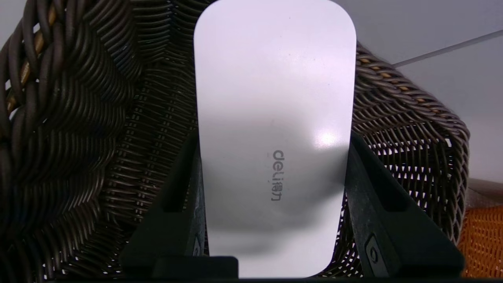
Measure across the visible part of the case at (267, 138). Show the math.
True span ≈ 5.9 cm
Opposite edges: (199, 138), (349, 138)
Apparent span = 349 - 199 = 150 px
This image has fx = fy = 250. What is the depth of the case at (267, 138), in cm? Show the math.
Depth = focal length * true span / apparent span = 250 * 5.9 / 150 = 9.8 cm
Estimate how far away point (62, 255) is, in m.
0.132
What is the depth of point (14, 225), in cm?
10.3
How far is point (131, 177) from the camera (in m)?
0.188
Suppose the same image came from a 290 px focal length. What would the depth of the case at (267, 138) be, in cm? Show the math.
Depth = focal length * true span / apparent span = 290 * 5.9 / 150 = 11.4 cm
